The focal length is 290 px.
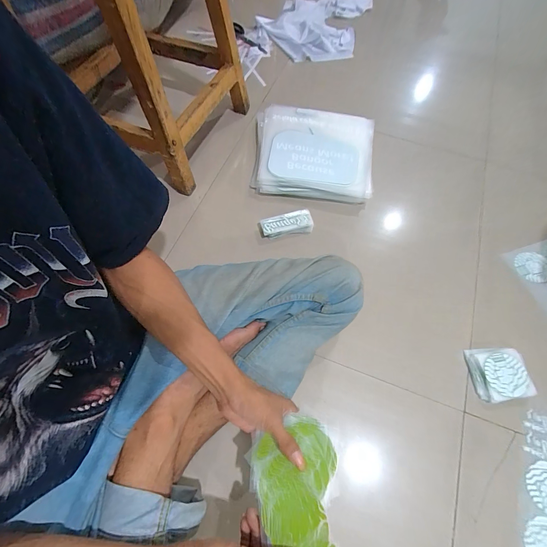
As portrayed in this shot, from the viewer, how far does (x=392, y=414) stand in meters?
0.48

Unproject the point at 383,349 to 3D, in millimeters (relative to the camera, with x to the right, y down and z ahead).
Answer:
(202, 140, 524)

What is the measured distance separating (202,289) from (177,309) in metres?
0.07

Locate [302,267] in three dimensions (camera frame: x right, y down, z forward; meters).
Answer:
(0.046, -0.009, 0.452)

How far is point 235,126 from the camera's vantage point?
0.77 m

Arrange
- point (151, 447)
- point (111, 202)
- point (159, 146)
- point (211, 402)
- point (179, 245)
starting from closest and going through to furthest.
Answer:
1. point (111, 202)
2. point (151, 447)
3. point (211, 402)
4. point (159, 146)
5. point (179, 245)

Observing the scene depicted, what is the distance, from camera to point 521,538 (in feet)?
1.34

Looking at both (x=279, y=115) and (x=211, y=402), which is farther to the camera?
(x=279, y=115)

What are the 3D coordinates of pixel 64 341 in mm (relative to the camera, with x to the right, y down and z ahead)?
(-209, 68, 285)

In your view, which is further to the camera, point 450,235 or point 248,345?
point 450,235

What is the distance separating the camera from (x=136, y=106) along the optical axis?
0.80 m

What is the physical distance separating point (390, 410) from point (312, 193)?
1.489ft

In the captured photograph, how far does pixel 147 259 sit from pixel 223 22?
540mm

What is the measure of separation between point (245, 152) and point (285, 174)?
0.15m

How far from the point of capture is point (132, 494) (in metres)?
0.33

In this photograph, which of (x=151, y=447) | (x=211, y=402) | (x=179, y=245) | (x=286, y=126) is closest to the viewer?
(x=151, y=447)

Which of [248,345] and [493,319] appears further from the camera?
[493,319]

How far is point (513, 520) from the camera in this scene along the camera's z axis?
41.5 cm

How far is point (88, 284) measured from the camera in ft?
0.84

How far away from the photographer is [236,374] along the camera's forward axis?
0.38 metres

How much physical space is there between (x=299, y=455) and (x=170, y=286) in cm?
27.1

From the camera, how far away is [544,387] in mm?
503

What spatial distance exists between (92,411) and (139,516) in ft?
0.45
